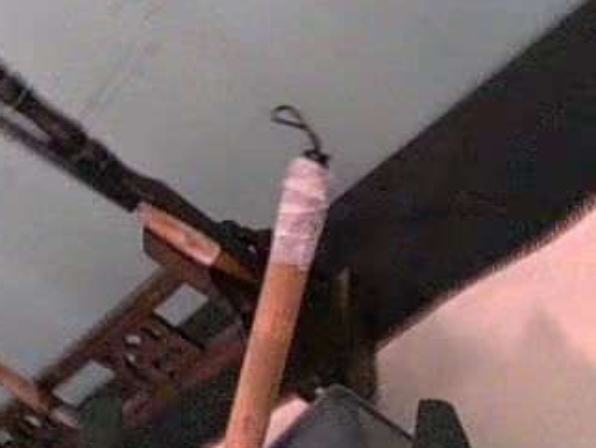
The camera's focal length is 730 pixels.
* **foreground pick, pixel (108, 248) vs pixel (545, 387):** Pixel (545, 387)
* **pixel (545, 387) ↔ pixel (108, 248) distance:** 34.9 cm
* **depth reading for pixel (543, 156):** 34.2 cm
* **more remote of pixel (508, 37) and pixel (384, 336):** Pixel (508, 37)
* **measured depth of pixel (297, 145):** 46.4 cm
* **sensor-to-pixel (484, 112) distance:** 40.3 cm
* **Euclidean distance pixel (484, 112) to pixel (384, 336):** 13.9 cm
